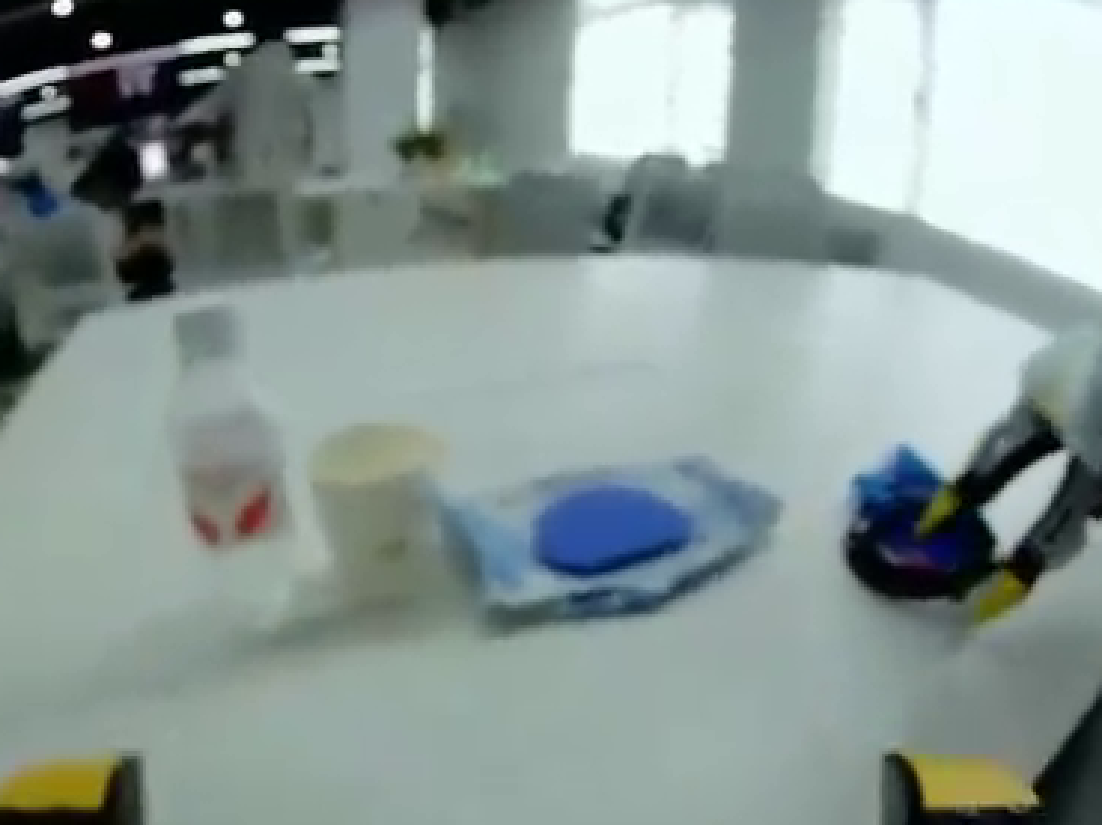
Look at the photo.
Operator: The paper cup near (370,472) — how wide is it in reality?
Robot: 60 mm
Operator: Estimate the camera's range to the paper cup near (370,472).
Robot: 311 mm
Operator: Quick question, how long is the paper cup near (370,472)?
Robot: 96 mm
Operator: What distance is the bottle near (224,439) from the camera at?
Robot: 297 mm
